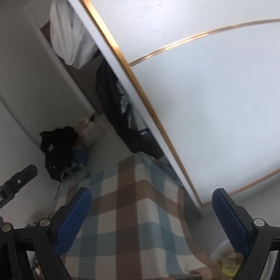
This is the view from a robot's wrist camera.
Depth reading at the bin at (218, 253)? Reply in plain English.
Its depth is about 339 mm.

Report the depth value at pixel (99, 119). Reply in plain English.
Its depth is about 2501 mm.

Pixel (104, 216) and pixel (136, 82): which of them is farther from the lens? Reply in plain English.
Looks like pixel (104, 216).

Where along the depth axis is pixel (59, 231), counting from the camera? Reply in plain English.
Approximately 62 mm.

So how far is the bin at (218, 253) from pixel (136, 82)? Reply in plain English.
It's about 522 mm.

